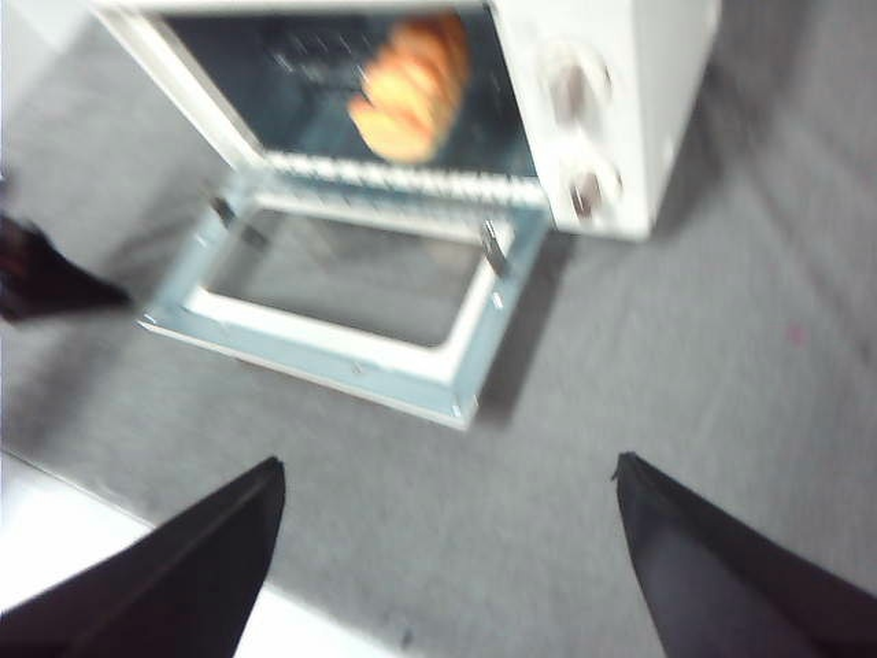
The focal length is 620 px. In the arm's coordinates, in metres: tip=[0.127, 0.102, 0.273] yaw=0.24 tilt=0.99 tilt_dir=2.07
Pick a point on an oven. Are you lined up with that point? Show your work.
Oven: pixel (618, 82)
Spot straight below the gripper: (622, 635)
Gap right in the picture ≈ 0.050 m
Gap up in the picture ≈ 0.224 m
Picture right, in the arm's axes = (cos(yaw), sin(yaw)) = (cos(0.24), sin(0.24)) = (0.971, 0.238)
Picture up, in the arm's axes = (-sin(yaw), cos(yaw)) = (-0.238, 0.971)
Move = gap right × picture right + gap up × picture up = 0.050 × (0.971, 0.238) + 0.224 × (-0.238, 0.971) = (-0.005, 0.229) m
Target = tip + move = (0.127, 0.102) + (-0.005, 0.229) = (0.122, 0.331) m
Distance to move = √((-0.005)² + 0.229²) = 0.229 m
Lined up (within 0.02 m)? 0.229 ≥ 0.02, so no
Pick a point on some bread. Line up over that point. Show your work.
Bread: pixel (404, 89)
Spot straight below the gripper: (622, 635)
Gap right in the picture ≈ -0.076 m
Gap up in the picture ≈ 0.300 m
Picture right, in the arm's axes = (cos(yaw), sin(yaw)) = (cos(0.24), sin(0.24)) = (0.971, 0.238)
Picture up, in the arm's axes = (-sin(yaw), cos(yaw)) = (-0.238, 0.971)
Move = gap right × picture right + gap up × picture up = -0.076 × (0.971, 0.238) + 0.300 × (-0.238, 0.971) = (-0.145, 0.273) m
Target = tip + move = (0.127, 0.102) + (-0.145, 0.273) = (-0.018, 0.375) m
Distance to move = √((-0.145)² + 0.273²) = 0.309 m
Lined up to begin with (within 0.02 m)? 0.309 ≥ 0.02, so no
